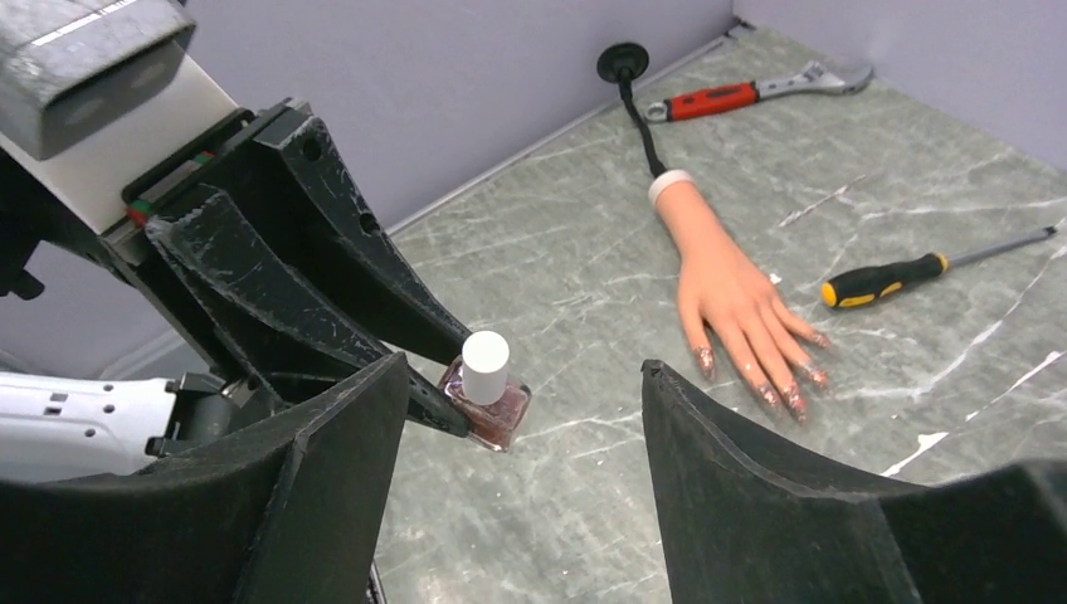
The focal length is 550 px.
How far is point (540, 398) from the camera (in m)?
0.50
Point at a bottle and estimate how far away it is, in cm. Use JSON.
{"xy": [487, 393], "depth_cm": 19.4}
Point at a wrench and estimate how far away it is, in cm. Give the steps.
Position in the image: (828, 76)
Edges: (649, 105), (873, 71)
Apparent size = √((873 − 649)² + (105 − 71)²) = 227 px
Physical size ≈ 25.2 cm
Distance = focal length × physical size / apparent size = 550 × 25.2 / 227 = 61.1 cm
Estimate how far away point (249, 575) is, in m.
0.07
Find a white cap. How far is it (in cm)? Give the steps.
Position in the image: (487, 352)
Edges: (462, 367), (507, 369)
Apparent size = √((507 − 462)² + (369 − 367)²) = 45 px
Physical size ≈ 1.5 cm
Distance = focal length × physical size / apparent size = 550 × 1.5 / 45 = 18.3 cm
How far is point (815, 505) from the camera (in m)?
0.05
